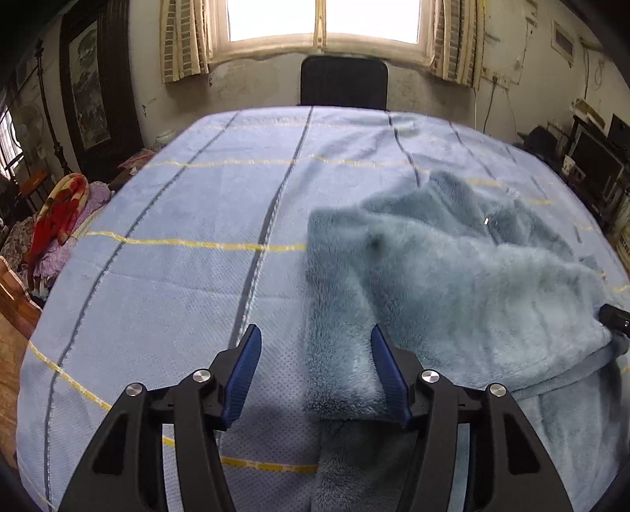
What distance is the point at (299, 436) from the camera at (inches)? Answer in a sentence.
From where the picture was taken, the point at (299, 436) is about 4.2 inches away.
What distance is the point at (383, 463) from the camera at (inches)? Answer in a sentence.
From where the picture was taken, the point at (383, 463) is about 3.3 inches away.
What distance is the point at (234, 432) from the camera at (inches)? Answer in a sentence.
From where the picture was taken, the point at (234, 432) is about 4.2 inches away.
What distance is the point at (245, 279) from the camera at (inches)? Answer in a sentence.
From where the picture was taken, the point at (245, 279) is about 6.9 inches away.
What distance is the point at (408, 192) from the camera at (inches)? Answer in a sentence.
From where the picture was taken, the point at (408, 192) is about 8.0 inches away.
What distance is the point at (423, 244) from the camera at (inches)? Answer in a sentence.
From where the picture was taken, the point at (423, 244) is about 6.0 inches away.
